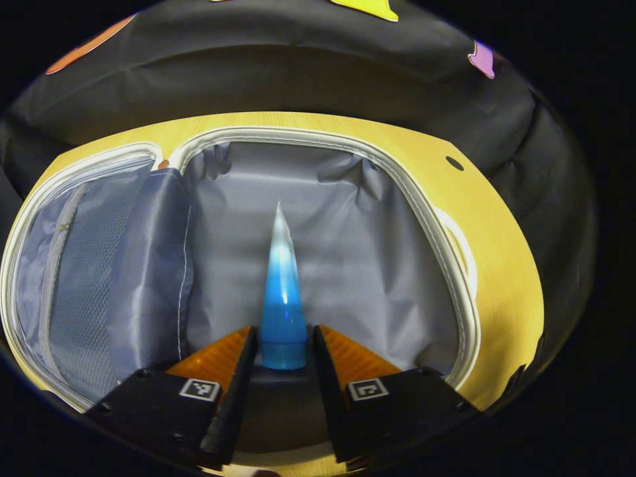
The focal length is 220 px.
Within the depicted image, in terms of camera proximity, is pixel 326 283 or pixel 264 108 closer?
pixel 326 283

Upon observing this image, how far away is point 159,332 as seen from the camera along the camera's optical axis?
0.072 metres

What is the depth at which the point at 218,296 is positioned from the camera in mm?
137

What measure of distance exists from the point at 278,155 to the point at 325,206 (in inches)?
3.02

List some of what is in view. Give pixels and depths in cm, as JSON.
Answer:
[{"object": "blue tube", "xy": [280, 292], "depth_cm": 13.5}, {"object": "open suitcase", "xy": [330, 140], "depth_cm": 19.0}]

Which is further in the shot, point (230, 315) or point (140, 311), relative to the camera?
point (230, 315)

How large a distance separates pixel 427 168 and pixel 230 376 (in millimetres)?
430

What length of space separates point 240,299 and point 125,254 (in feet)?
0.294

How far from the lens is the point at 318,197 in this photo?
8.60 inches

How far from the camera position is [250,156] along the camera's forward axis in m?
0.190

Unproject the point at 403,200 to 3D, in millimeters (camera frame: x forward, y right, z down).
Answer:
(181, 80, -40)

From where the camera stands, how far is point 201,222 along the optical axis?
0.156 meters

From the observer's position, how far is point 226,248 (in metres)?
0.160

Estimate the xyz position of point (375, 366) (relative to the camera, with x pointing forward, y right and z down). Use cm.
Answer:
(8.3, 3.1, 7.1)

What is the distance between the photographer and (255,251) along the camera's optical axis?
16.6cm

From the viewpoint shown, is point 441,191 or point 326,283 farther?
point 441,191

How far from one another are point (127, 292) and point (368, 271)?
0.183m

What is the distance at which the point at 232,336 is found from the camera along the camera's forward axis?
0.112m
